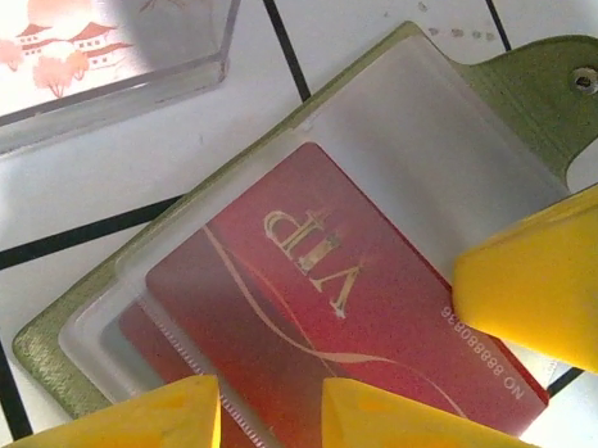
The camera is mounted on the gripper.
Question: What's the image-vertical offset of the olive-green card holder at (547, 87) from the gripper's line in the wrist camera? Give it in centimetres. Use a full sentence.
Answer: The gripper's vertical error to the olive-green card holder at (547, 87), expressed in its own frame, is 3 centimetres up.

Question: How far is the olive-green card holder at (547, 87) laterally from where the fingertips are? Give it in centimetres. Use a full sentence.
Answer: The left-right offset of the olive-green card holder at (547, 87) with respect to the end effector is 11 centimetres to the right.

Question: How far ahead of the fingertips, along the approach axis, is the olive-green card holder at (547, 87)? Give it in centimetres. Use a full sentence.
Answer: The approach depth from the fingertips to the olive-green card holder at (547, 87) is about 13 centimetres.

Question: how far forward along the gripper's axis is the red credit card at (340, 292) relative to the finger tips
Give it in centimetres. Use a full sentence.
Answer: In the pointing direction, the distance still to close between the jaws and the red credit card at (340, 292) is 3 centimetres.

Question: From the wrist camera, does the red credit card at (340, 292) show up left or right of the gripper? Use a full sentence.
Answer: To bring the tool in line with the red credit card at (340, 292), nudge it right.

